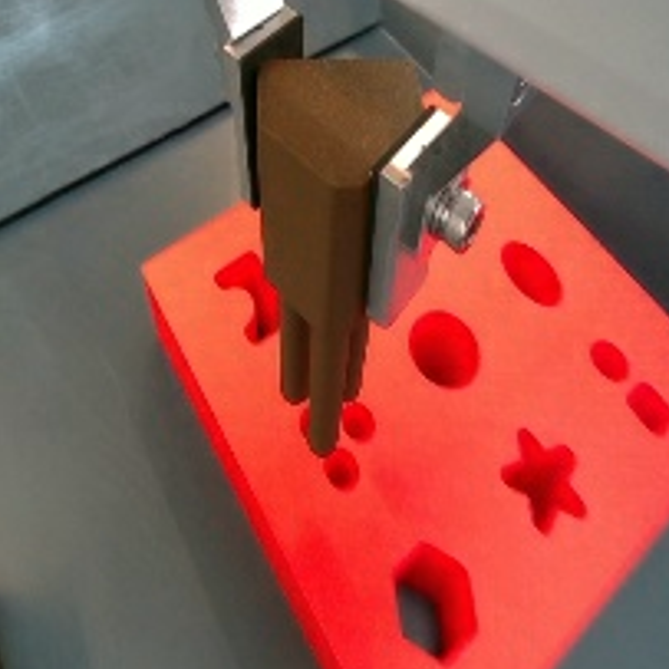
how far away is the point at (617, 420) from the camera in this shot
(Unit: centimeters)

That's 26.0 cm.

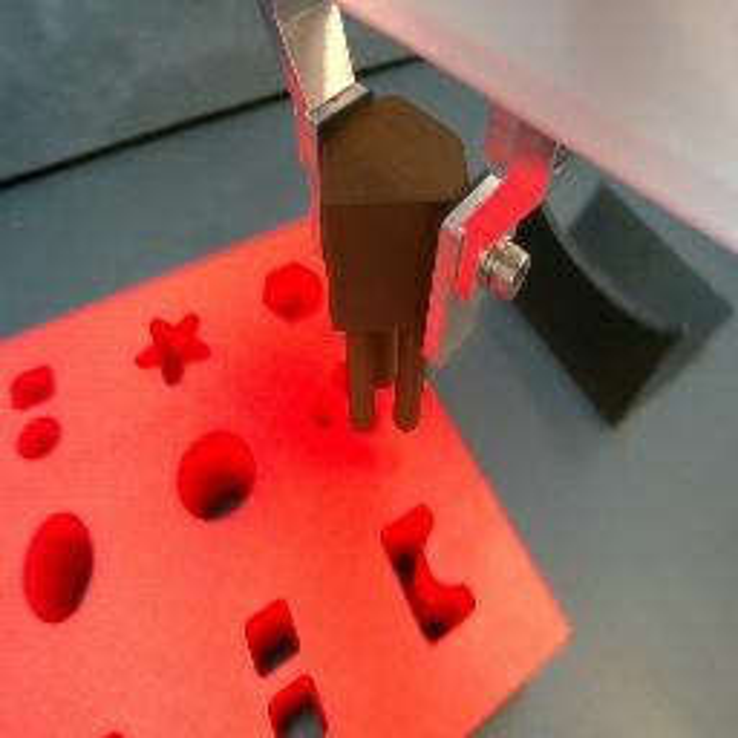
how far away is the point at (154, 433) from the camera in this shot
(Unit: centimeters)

That's 21.8 cm.

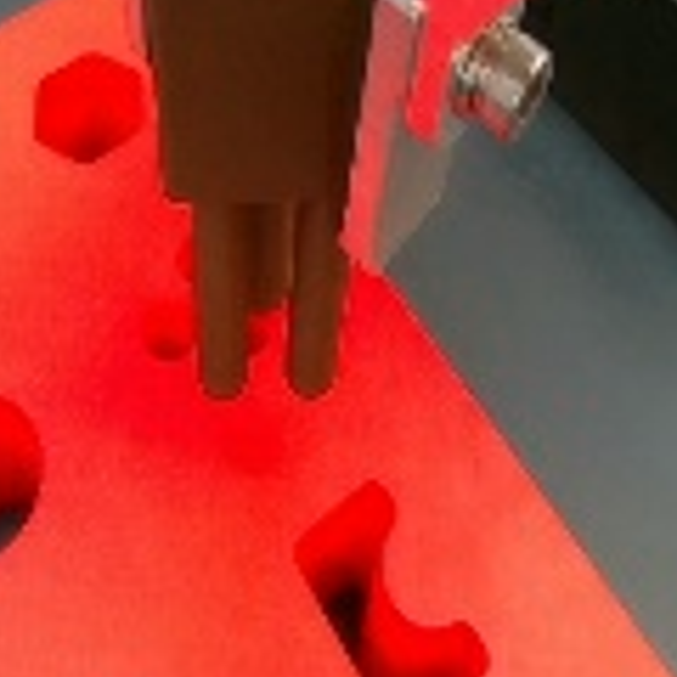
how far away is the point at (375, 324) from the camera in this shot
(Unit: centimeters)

That's 23.4 cm.

